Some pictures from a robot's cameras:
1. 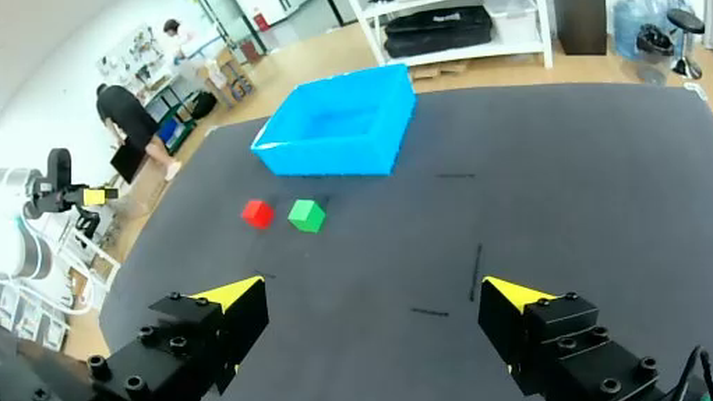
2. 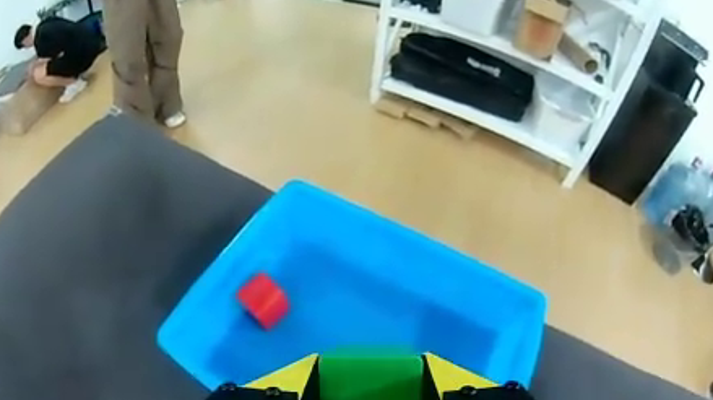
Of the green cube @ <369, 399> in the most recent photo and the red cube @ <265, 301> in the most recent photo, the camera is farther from the red cube.
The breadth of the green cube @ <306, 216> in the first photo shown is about 4 centimetres.
